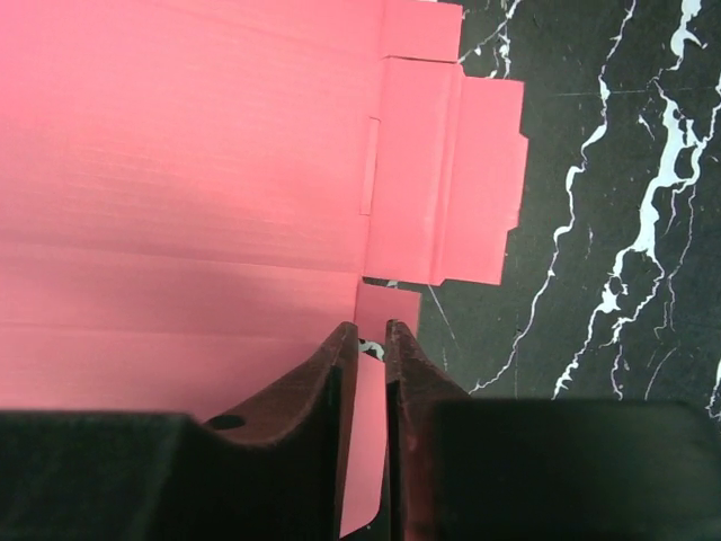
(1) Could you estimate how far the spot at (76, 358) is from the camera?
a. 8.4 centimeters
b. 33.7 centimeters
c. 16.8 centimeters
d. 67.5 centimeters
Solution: c. 16.8 centimeters
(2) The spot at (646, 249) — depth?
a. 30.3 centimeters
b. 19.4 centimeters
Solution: b. 19.4 centimeters
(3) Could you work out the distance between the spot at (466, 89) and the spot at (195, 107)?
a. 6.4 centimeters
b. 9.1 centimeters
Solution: b. 9.1 centimeters
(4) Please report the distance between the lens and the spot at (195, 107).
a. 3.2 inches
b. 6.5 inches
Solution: b. 6.5 inches
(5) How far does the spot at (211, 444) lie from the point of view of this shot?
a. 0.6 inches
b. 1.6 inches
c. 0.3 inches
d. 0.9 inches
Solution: b. 1.6 inches
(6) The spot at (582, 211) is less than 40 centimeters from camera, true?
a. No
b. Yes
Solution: b. Yes
